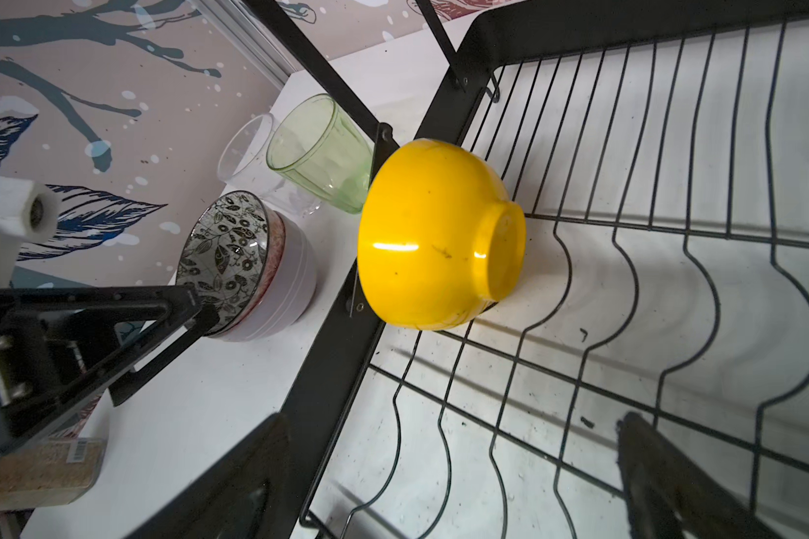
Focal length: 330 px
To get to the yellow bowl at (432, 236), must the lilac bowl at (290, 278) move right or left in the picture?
Right.
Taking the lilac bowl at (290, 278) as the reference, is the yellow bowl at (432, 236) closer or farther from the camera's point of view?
Closer.
